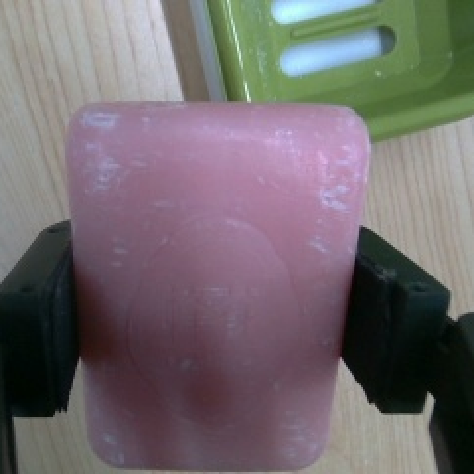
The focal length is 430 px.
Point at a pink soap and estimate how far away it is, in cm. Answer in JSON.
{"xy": [218, 186], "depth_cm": 6.2}
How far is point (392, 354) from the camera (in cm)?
6.6
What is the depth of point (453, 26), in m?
0.14
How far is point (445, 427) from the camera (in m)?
0.07
